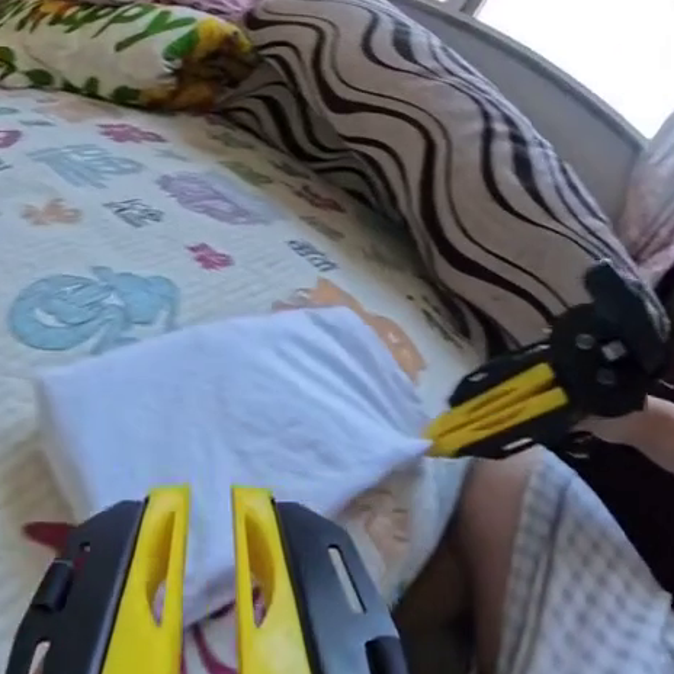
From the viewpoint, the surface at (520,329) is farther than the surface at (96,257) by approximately 0.257 m.
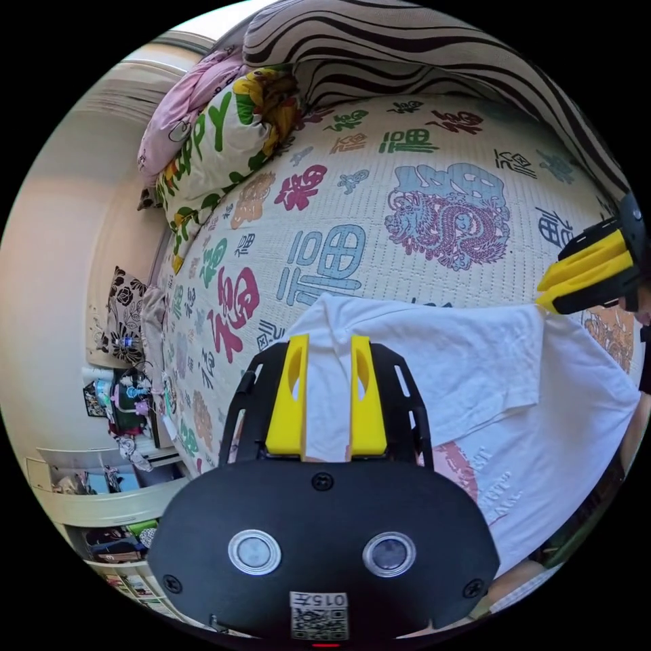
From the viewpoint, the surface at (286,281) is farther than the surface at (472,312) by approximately 0.152 m.
